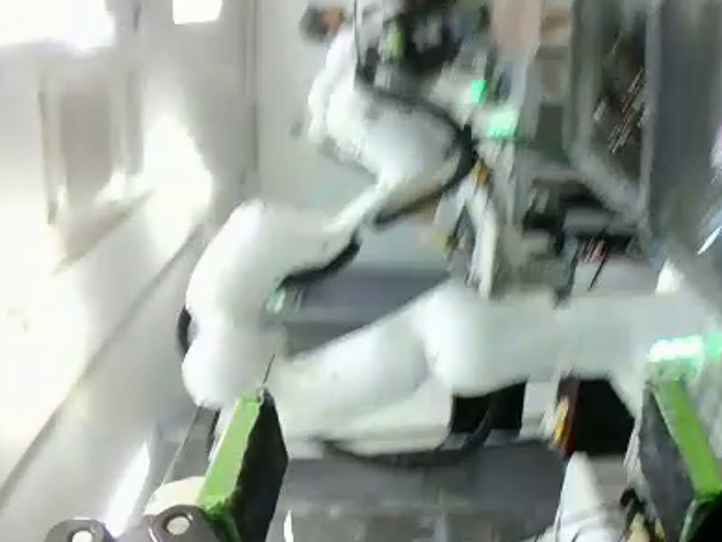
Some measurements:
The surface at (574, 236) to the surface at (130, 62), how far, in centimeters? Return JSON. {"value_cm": 234.6}
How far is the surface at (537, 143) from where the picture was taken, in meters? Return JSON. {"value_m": 2.029}
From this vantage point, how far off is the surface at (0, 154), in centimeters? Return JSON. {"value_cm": 216.0}
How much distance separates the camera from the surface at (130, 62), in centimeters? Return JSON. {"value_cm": 317.4}
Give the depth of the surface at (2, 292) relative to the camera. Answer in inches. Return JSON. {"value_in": 86.1}
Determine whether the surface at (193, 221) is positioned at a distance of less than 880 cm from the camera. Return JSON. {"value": true}
